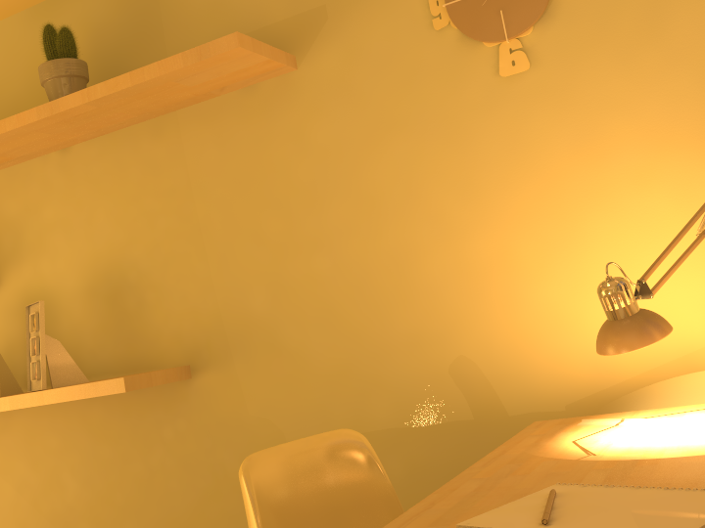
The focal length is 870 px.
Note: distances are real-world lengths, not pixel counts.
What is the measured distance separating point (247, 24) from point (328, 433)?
123cm

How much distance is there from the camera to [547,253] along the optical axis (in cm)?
212

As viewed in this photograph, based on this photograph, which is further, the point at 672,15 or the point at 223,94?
the point at 223,94

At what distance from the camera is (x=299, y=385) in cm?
241

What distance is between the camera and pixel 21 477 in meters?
2.86

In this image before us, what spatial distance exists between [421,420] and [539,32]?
3.33 ft

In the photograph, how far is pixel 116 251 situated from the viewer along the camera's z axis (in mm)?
2686

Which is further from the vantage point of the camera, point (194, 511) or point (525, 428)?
point (194, 511)

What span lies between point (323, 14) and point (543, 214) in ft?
2.70

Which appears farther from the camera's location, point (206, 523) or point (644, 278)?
point (206, 523)

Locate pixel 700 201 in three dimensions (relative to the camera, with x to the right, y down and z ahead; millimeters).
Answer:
(773, -139, 1976)

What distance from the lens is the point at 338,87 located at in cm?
235

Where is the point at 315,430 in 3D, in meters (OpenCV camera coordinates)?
(-0.10, 0.46, 2.39)

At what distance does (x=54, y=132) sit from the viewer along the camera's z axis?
8.45 feet

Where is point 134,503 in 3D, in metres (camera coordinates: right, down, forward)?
(-0.67, 0.74, 2.66)

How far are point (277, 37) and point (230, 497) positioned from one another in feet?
4.35

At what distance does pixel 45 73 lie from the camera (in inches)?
97.6

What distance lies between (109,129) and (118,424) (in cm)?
92

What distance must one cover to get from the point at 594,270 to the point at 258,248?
36.4 inches

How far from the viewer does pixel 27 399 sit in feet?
8.02

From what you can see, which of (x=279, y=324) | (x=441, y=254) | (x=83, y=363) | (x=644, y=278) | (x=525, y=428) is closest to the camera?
(x=644, y=278)

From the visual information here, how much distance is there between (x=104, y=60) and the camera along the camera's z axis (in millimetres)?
2703

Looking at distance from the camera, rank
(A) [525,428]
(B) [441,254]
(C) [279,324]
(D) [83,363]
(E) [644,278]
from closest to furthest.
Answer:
(E) [644,278] → (A) [525,428] → (B) [441,254] → (C) [279,324] → (D) [83,363]
